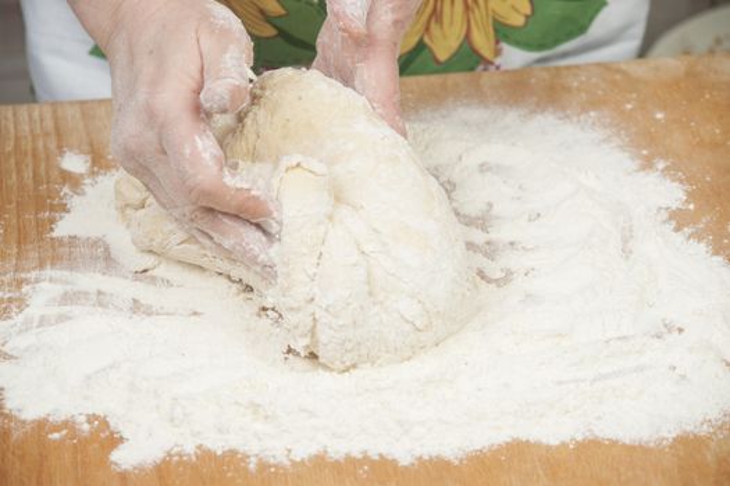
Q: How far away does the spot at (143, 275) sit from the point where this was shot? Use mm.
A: Roughly 1105 mm from the viewpoint.
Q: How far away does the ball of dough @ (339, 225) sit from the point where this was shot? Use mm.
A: Roughly 995 mm from the viewpoint.
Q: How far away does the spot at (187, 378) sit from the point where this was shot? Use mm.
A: Roughly 995 mm from the viewpoint.
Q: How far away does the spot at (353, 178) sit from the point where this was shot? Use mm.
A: Roughly 1012 mm from the viewpoint.
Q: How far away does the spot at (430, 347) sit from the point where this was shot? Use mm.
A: Roughly 1012 mm from the viewpoint.
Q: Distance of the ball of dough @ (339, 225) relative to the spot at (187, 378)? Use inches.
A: Best guess: 5.6 in.
